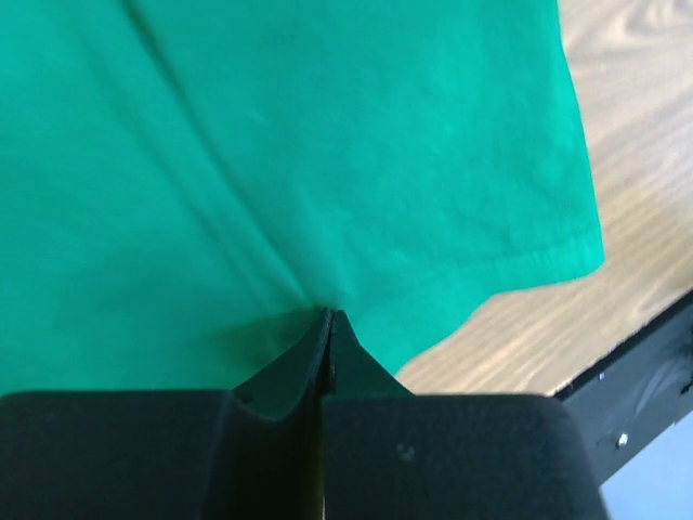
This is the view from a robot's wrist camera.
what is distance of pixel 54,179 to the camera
About 10.8 centimeters from the camera.
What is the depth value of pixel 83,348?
Somewhere near 12.7 centimeters.
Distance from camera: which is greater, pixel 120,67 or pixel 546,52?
Pixel 546,52, by depth.
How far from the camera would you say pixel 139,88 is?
10.8 centimeters from the camera.
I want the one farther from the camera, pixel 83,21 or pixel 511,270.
Pixel 511,270, I'd say.
